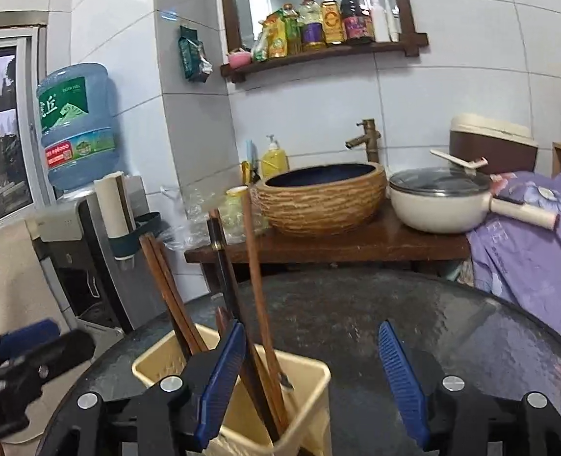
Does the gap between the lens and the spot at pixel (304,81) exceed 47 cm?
Yes.
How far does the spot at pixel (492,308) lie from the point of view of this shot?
38.4 cm.
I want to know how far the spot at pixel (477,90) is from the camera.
82.9 cm.
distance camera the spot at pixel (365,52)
89.1 cm.
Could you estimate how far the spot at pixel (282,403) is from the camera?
20.0 cm.
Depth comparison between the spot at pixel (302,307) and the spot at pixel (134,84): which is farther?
The spot at pixel (134,84).
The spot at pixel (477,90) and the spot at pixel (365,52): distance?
42.8 cm.
